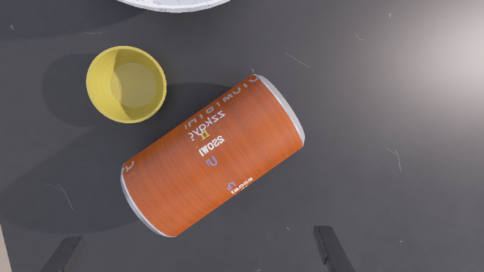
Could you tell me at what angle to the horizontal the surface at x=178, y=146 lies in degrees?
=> 47°
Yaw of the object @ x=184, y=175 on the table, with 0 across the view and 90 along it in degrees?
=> 34°
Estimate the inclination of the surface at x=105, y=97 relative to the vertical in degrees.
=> 29°
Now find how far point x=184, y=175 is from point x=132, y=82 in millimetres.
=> 95 millimeters
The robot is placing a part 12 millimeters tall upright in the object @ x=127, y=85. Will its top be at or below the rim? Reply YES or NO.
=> YES
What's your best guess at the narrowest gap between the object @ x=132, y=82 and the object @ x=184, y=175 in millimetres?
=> 18 millimeters
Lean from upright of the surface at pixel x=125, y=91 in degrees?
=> 90°
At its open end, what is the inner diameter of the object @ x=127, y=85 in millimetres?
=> 51 millimeters
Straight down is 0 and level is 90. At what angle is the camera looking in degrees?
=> 13°
